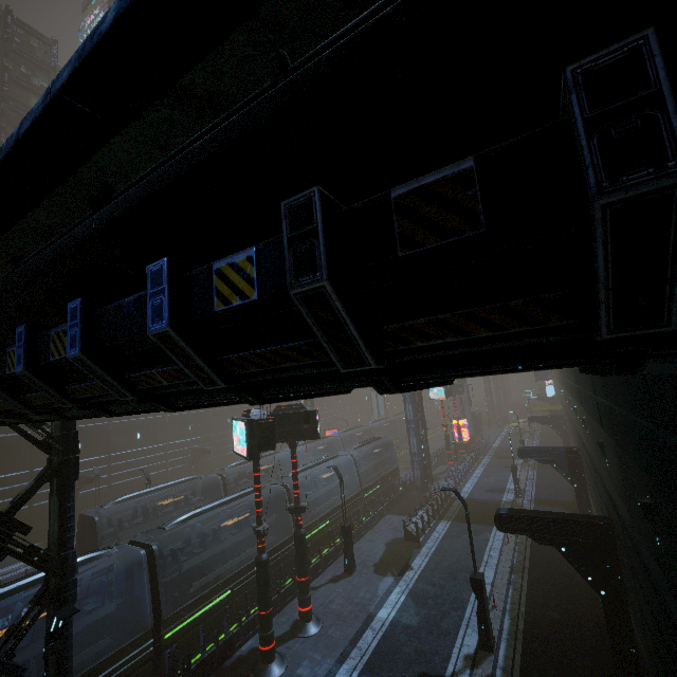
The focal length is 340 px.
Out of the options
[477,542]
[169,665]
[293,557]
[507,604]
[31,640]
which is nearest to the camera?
[31,640]

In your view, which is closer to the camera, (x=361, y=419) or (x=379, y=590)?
(x=379, y=590)

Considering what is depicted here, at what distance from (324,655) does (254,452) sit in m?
8.46

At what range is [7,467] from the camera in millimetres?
27516

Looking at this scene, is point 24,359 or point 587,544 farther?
point 587,544

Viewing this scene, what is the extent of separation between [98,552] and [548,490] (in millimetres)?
31410

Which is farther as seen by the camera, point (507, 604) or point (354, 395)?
point (354, 395)

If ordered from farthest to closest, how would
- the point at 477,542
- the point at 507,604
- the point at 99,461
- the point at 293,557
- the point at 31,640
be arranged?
the point at 99,461 → the point at 477,542 → the point at 293,557 → the point at 507,604 → the point at 31,640

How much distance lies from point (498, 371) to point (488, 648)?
15699 mm

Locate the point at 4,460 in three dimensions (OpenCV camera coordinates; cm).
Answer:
(-2704, 990, 2742)

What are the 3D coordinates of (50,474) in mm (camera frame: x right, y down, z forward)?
(-7345, 3463, 8625)

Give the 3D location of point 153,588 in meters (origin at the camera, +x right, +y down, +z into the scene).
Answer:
(-7.24, 9.82, 13.28)

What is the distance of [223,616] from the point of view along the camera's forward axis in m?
15.2

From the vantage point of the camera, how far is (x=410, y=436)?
3189 centimetres

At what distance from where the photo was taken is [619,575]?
35.6ft

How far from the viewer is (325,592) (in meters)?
17.2

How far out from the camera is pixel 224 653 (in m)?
13.4

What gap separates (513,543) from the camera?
66.5 ft

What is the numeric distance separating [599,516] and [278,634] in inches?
536

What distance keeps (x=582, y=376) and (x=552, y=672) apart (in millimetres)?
10062

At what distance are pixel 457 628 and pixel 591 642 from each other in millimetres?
4730

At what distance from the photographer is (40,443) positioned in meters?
9.16

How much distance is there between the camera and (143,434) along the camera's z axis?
3691 cm
